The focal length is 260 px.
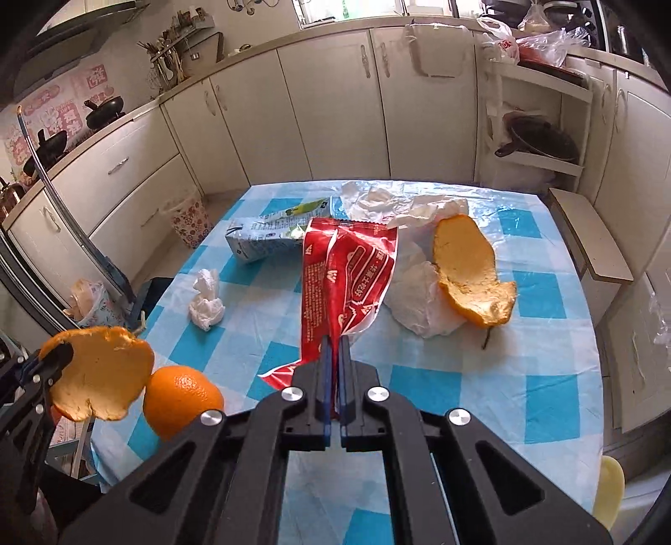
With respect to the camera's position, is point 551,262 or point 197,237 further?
point 197,237

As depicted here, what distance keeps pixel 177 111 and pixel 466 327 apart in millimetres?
1519

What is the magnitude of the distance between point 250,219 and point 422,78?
855 mm

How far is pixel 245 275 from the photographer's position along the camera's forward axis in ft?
0.946

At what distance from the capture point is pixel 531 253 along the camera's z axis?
225 millimetres

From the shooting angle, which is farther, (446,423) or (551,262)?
(551,262)

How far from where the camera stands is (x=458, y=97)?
26.78 inches

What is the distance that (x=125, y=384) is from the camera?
13.6cm

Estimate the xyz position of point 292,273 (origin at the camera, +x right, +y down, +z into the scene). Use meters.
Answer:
(-0.047, -0.008, 0.276)

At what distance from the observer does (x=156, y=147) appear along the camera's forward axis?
985 millimetres

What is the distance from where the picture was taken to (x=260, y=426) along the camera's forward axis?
6.2 centimetres

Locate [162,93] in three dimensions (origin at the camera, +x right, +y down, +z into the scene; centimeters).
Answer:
(-118.3, -128.3, 109.8)

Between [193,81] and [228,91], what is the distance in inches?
8.75

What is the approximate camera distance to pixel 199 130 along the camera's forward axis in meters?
1.033

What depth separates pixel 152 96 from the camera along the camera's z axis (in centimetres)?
112.5

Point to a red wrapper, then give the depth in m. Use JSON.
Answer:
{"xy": [348, 273], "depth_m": 0.146}

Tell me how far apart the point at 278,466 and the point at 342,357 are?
56 millimetres

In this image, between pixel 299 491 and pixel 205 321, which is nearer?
pixel 299 491
